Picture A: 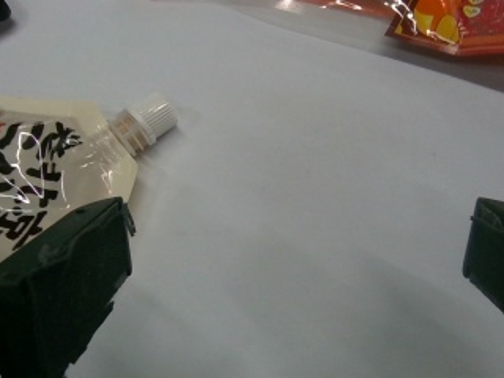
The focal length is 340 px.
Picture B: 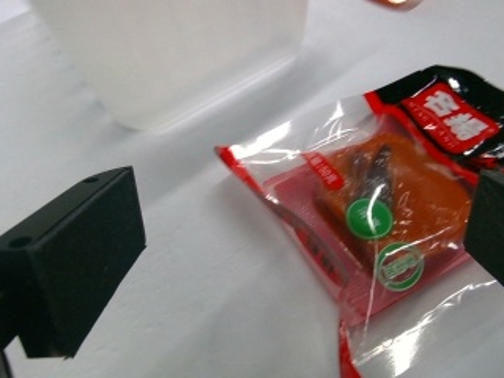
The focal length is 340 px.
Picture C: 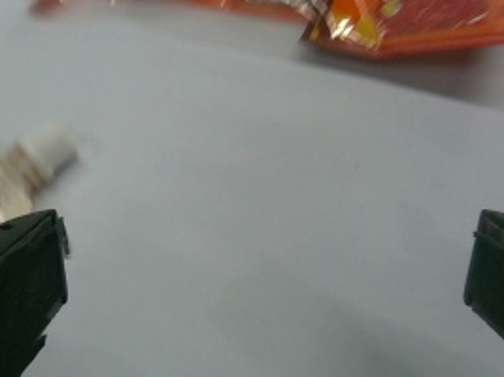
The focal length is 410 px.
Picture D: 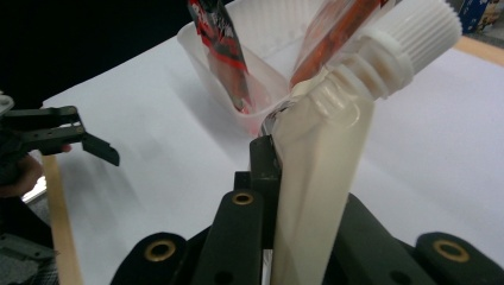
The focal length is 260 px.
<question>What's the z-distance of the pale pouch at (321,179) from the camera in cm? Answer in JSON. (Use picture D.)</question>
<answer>{"result_cm": 6.4}</answer>
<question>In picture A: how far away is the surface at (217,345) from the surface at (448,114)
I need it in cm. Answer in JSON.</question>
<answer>{"result_cm": 13.7}</answer>
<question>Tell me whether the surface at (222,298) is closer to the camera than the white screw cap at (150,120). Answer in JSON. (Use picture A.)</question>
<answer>{"result": true}</answer>
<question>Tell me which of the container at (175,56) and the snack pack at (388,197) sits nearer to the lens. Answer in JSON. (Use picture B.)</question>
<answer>{"result": "snack pack"}</answer>
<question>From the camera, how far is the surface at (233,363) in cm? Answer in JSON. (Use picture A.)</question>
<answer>{"result_cm": 11.5}</answer>
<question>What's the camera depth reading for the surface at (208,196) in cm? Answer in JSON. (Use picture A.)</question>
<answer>{"result_cm": 14.7}</answer>
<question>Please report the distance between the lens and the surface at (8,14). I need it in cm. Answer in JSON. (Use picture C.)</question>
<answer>{"result_cm": 24.4}</answer>
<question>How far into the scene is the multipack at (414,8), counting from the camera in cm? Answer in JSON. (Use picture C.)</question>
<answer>{"result_cm": 19.0}</answer>
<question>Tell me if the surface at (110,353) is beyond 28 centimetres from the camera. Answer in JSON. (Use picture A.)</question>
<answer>{"result": false}</answer>
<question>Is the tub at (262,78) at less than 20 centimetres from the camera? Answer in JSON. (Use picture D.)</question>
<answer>{"result": false}</answer>
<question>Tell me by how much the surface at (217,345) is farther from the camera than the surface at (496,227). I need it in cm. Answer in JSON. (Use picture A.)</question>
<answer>{"result_cm": 4.5}</answer>
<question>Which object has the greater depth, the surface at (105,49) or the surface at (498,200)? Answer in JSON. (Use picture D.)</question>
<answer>{"result": "surface at (105,49)"}</answer>
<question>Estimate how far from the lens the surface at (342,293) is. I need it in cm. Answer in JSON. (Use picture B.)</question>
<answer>{"result_cm": 12.1}</answer>
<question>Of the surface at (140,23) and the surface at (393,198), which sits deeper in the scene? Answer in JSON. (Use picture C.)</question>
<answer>{"result": "surface at (140,23)"}</answer>
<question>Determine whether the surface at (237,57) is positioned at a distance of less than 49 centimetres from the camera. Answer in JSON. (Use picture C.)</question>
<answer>{"result": true}</answer>
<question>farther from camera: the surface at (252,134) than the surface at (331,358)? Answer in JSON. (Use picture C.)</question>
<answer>{"result": true}</answer>
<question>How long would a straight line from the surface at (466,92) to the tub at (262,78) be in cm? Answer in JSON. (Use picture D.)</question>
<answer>{"result_cm": 23.4}</answer>
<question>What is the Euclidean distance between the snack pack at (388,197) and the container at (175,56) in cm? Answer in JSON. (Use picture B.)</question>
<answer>{"result_cm": 11.9}</answer>
